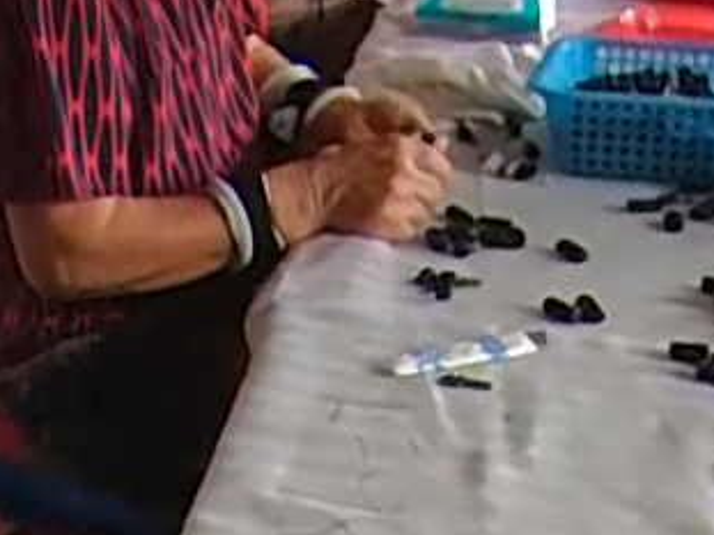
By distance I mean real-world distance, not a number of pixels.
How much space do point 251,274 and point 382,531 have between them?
1.396 feet

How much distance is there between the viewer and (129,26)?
3.263 feet

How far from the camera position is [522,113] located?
135.5 centimetres

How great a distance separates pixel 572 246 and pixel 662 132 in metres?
0.183

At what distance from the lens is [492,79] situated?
1355 mm

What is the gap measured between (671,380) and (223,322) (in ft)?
1.252

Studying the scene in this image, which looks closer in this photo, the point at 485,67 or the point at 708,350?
the point at 708,350

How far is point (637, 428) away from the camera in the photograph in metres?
0.777

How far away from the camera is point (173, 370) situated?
1091mm

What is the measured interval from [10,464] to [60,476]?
0.043 m

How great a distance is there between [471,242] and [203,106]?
0.235 metres

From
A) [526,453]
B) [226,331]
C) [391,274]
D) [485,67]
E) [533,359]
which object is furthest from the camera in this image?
[485,67]

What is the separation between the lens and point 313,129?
3.916ft

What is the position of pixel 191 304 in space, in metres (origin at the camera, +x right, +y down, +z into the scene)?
(-0.129, 0.029, 1.059)

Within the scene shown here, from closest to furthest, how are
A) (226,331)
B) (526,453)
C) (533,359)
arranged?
(526,453), (533,359), (226,331)

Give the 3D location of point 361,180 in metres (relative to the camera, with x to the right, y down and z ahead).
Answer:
(0.003, -0.068, 1.062)

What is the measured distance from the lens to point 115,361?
1.080 metres

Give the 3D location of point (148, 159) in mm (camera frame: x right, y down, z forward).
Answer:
(-159, -82, 1026)

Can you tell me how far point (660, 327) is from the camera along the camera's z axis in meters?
0.916

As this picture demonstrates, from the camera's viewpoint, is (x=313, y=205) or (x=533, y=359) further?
(x=313, y=205)

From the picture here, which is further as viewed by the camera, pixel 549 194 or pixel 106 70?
pixel 549 194

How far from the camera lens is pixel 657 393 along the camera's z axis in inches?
32.07

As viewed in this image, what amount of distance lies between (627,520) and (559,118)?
55.4 centimetres
